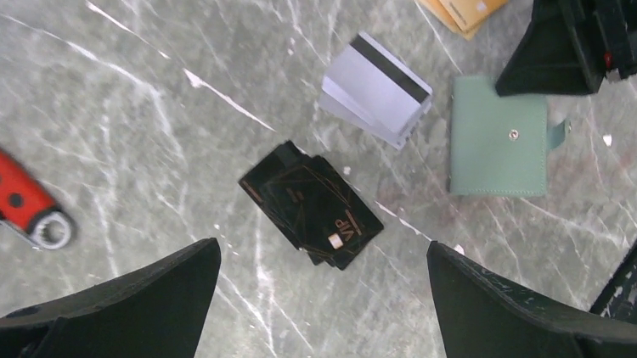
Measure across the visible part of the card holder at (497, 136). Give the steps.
Physical span ≈ 10.6 cm
Opposite edges: (449, 134), (564, 138)
Apparent span = √((564 - 449)² + (138 - 134)²) = 115 px
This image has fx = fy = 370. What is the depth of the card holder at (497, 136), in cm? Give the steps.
Distance = focal length · physical span / apparent span = 370 · 10.6 / 115 = 34.1 cm
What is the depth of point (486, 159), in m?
0.320
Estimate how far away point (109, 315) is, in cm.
7.9
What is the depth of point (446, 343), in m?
0.126
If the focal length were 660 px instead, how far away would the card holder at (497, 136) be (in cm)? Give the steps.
Distance = focal length · physical span / apparent span = 660 · 10.6 / 115 = 60.8 cm
